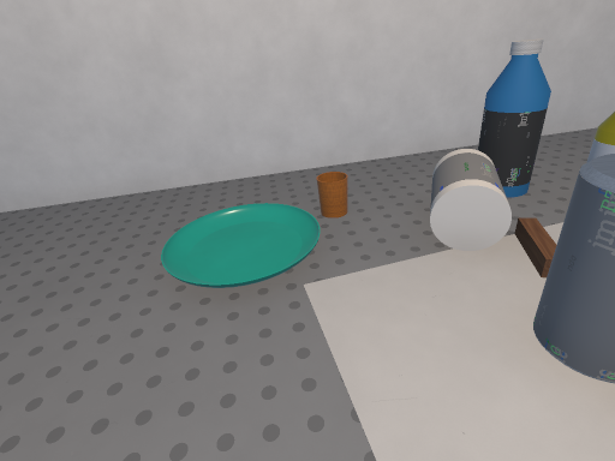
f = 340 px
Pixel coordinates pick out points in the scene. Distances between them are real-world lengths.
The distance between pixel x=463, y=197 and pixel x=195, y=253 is 27.9 cm.
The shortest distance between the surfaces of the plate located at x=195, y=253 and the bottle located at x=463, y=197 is 11.0 cm.
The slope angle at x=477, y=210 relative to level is 90 degrees.
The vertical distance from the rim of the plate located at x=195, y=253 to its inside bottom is 1.5 cm.
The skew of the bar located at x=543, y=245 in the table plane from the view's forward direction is 16 degrees.
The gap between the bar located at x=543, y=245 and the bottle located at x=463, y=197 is 1.8 cm.
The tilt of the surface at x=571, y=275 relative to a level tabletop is 90 degrees.
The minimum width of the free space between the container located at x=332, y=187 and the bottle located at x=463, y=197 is 9.7 cm.
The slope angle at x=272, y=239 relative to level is 0 degrees.
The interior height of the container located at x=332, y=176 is 4.0 cm.
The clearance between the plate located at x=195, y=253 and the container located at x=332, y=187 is 2.7 cm.
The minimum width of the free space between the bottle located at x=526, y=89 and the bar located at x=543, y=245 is 9.3 cm.
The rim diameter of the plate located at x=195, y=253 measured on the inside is 16.6 cm.
